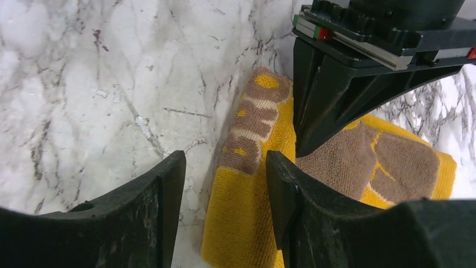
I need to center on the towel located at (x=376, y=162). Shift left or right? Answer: right
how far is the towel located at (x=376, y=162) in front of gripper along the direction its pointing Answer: ~3.0 cm
